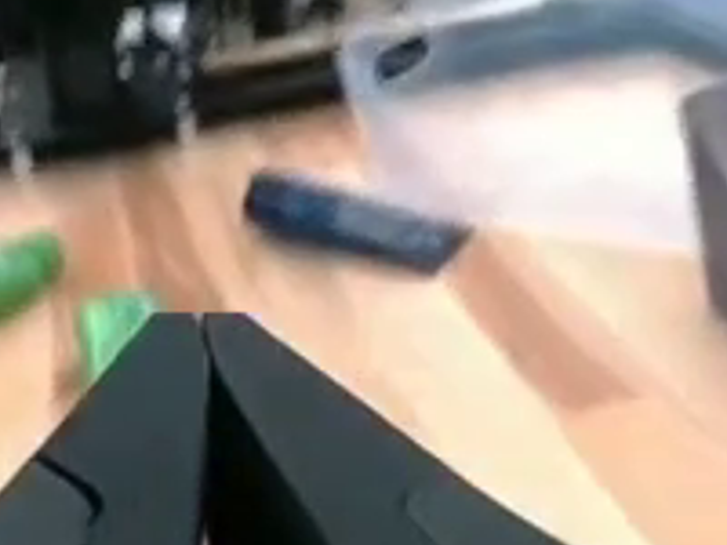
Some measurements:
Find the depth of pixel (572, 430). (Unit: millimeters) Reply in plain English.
Its depth is about 437 millimetres.
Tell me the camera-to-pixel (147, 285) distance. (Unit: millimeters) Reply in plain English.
Estimated at 558 millimetres.
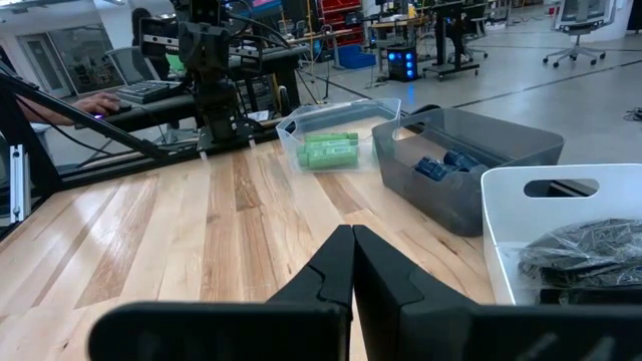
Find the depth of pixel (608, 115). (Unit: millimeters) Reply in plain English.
Its depth is about 2537 millimetres.
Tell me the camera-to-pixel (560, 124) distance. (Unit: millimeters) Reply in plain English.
Estimated at 2537 millimetres.
